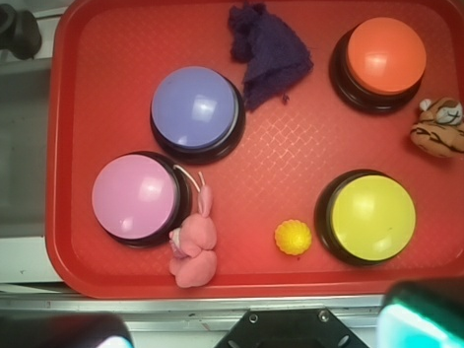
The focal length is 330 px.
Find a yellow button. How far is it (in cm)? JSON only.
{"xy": [372, 216], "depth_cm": 25.9}
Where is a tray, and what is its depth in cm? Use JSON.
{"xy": [125, 34], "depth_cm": 30.3}
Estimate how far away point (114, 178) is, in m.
0.260
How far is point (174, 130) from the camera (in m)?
0.264
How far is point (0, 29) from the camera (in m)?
0.265
